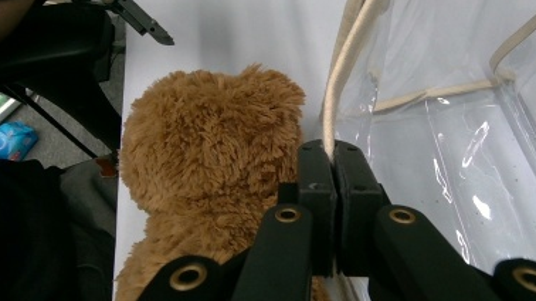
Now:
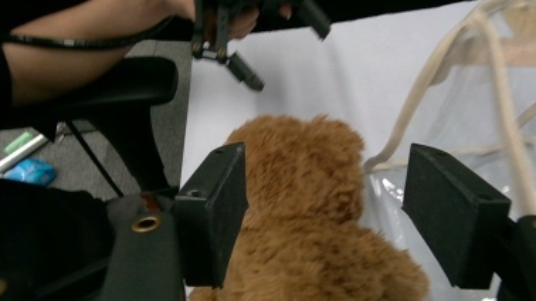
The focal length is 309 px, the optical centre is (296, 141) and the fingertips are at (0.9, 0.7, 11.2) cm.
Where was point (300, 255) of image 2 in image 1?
[206, 243]
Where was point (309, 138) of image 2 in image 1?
[225, 98]
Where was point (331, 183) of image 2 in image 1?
[250, 152]
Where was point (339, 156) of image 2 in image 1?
[264, 117]
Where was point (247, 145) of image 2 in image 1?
[148, 114]
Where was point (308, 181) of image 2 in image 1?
[220, 152]
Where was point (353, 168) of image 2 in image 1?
[284, 129]
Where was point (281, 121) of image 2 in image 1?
[193, 78]
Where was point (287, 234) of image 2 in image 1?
[194, 218]
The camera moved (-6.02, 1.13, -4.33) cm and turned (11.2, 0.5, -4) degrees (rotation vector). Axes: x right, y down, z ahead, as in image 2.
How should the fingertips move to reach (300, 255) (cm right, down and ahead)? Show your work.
Same point in image 1: (206, 243)
Lens distortion: small
With the camera's turn undone = (206, 243) rotated by (-11.2, -0.5, 4) degrees = (185, 308)
Parallax in x = 185 − 300 = -115 px
Pixels from centre = 185 − 296 = -111 px
Depth = (focal length × move right − pixels from centre × move ahead) / parallax = (309 × (-6.02) − (-111) × (-4.33)) / (-115) = (-1860.18 − 480.63) / (-115) = -2340.81 / (-115) = 20.4 cm
Right of the camera = (x − centre x) × depth / focal length = (300 − 296) × 20.4 / 309 = 0.3 cm
Down from the camera = (y − centre y) × depth / focal length = (255 − 141) × 20.4 / 309 = 7.5 cm
From the fingertips = (right, down, depth) − fingertips = (0.3, 7.5, 20.4) − (0.9, 0.7, 11.2) = (-0.6, 6.8, 9.2) cm
Between the fingers? no
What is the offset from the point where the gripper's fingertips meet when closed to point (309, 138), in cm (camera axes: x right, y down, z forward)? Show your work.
Same point in image 1: (225, 98)
Lens distortion: small
With the camera's turn undone = (225, 98) rotated by (-11.2, -0.5, 4) degrees = (224, 154)
Parallax in x = 224 − 309 = -85 px
Pixels from centre = 224 − 296 = -72 px
Depth = (focal length × move right − pixels from centre × move ahead) / parallax = (309 × (-6.02) − (-72) × (-4.33)) / (-85) = (-1860.18 − 311.76) / (-85) = -2171.94 / (-85) = 25.6 cm
Right of the camera = (x − centre x) × depth / focal length = (309 − 296) × 25.6 / 309 = 1.1 cm
Down from the camera = (y − centre y) × depth / focal length = (138 − 141) × 25.6 / 309 = -0.2 cm
From the fingertips = (right, down, depth) − fingertips = (1.1, -0.2, 25.6) − (0.9, 0.7, 11.2) = (0.2, -0.9, 14.4) cm
Between the fingers? no
